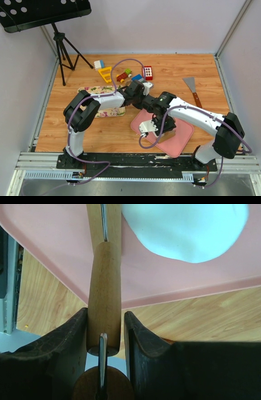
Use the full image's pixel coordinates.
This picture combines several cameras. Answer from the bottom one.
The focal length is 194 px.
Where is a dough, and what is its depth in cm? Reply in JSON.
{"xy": [187, 219], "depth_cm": 18.7}
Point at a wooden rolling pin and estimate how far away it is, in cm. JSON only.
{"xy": [105, 289], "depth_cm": 14.0}
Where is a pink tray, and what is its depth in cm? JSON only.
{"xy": [46, 242], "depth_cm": 23.8}
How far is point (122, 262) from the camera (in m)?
0.249
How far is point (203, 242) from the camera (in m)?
0.199
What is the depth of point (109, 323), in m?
0.127
